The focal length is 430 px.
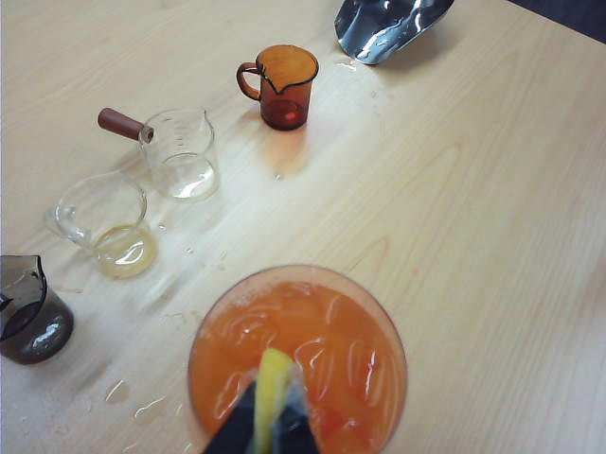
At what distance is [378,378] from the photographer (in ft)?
0.479

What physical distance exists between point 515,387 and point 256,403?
0.304 metres

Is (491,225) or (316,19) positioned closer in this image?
(491,225)

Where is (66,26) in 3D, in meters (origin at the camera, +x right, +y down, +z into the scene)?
(-0.280, -0.232, 0.495)

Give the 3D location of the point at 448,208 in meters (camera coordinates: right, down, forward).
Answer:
(0.132, -0.019, 0.413)

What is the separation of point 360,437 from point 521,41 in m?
0.600

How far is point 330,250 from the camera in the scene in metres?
0.375

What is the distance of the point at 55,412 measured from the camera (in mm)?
288

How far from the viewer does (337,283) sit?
0.358 m

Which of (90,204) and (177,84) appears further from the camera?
(177,84)

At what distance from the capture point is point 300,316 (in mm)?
151

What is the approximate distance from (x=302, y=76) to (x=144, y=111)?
166mm

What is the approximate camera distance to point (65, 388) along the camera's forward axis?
296 millimetres

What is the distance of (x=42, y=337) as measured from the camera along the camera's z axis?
0.933 feet

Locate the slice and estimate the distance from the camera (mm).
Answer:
(273, 395), 95 mm

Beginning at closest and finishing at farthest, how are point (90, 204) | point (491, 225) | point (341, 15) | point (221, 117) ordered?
1. point (90, 204)
2. point (491, 225)
3. point (221, 117)
4. point (341, 15)

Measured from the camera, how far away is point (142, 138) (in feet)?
1.207

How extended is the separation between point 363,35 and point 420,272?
315mm
